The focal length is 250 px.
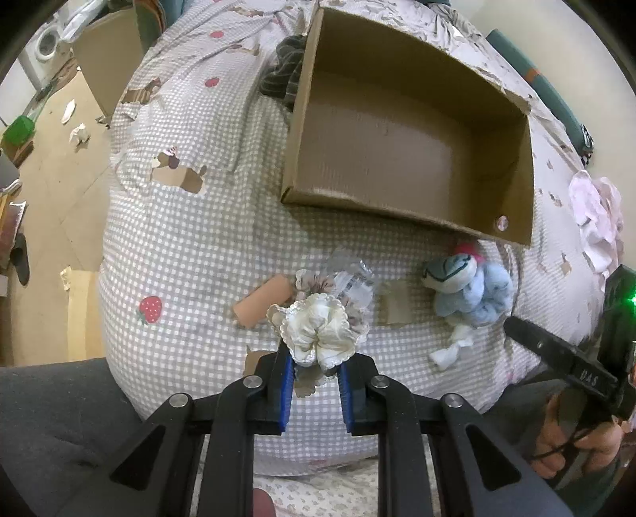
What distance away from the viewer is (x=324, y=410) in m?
0.185

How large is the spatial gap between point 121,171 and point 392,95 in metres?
0.358

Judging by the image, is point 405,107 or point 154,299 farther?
point 405,107

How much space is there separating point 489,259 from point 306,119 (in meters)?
0.294

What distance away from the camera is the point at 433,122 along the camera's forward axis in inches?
10.27

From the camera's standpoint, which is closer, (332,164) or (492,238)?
(492,238)

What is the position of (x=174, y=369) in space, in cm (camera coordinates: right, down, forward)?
(-11.9, 8.4, 17.0)

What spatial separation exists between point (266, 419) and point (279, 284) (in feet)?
0.485

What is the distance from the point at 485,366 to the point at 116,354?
416 mm

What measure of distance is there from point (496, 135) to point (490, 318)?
0.854 feet

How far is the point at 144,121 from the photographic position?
0.221 m

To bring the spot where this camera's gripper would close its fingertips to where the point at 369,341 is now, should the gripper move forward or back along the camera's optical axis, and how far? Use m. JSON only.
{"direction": "forward", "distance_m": 0.092}

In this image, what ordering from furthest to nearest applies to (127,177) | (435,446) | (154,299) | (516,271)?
1. (516,271)
2. (127,177)
3. (154,299)
4. (435,446)

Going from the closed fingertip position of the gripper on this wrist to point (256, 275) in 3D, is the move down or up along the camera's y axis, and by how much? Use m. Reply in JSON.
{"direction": "up", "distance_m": 0.030}

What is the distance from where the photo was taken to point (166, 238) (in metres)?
0.198

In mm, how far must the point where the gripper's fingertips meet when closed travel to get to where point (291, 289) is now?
83

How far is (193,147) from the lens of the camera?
21.9 cm

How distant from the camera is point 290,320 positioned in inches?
4.00

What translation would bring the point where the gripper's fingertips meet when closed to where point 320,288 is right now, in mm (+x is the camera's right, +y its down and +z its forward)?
(5, -19, 75)

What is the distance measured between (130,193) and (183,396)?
0.249 metres

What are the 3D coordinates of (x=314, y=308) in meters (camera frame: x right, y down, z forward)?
(0.000, 0.016, 0.103)

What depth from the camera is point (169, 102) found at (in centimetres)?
22.4

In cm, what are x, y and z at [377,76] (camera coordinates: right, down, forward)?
(7.4, -23.3, 21.9)

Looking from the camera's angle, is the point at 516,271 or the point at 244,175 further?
the point at 516,271

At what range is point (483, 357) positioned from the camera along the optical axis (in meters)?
0.245

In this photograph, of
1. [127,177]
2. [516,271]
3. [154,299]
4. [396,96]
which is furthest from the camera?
[516,271]

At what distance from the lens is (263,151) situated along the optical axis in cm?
23.6
